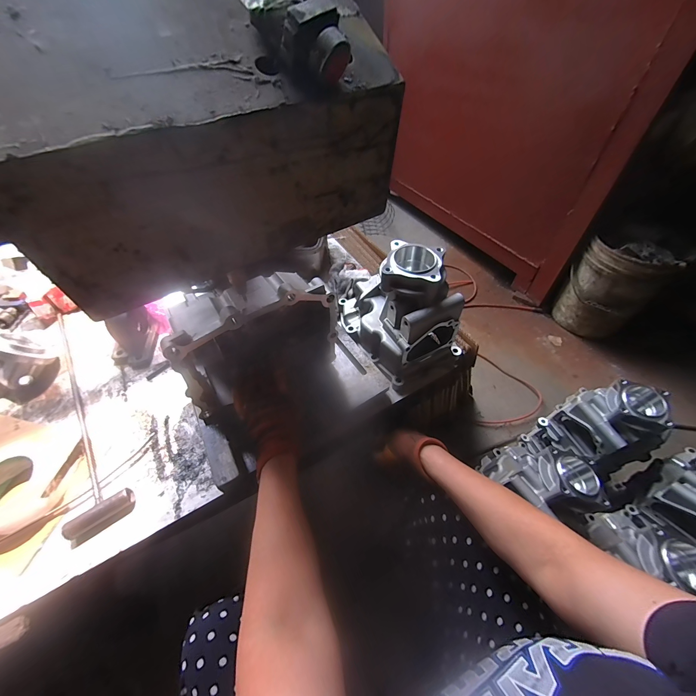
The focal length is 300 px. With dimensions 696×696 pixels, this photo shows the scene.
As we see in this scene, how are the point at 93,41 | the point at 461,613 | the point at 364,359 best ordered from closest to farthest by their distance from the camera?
the point at 93,41 → the point at 461,613 → the point at 364,359

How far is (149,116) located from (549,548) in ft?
1.699

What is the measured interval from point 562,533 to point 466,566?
0.488ft

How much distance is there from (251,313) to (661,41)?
1177mm

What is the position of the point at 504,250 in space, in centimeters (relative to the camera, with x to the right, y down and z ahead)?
(74.4, -46.4, 143.8)

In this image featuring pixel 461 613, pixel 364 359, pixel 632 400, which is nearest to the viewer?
pixel 461 613

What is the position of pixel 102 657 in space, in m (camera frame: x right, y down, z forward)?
(-0.491, 0.620, 0.604)

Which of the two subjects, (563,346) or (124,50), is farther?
(563,346)

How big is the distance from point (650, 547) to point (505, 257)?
125.3 cm

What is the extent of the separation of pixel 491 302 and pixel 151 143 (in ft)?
4.965

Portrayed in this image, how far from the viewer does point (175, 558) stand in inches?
32.59

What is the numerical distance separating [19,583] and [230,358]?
1.284 feet

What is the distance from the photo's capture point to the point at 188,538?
87.7 centimetres

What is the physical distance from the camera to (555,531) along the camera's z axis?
0.347 meters

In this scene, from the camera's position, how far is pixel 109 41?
0.173 metres

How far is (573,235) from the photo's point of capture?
1.143 m

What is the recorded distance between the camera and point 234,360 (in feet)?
1.596

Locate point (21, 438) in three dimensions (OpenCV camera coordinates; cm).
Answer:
(-55.6, 15.4, 51.5)

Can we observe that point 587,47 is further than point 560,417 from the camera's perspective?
Yes

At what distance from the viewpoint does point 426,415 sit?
2.787ft

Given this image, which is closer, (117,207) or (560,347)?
(117,207)

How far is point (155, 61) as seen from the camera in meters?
0.178

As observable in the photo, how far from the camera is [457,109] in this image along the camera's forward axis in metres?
1.381
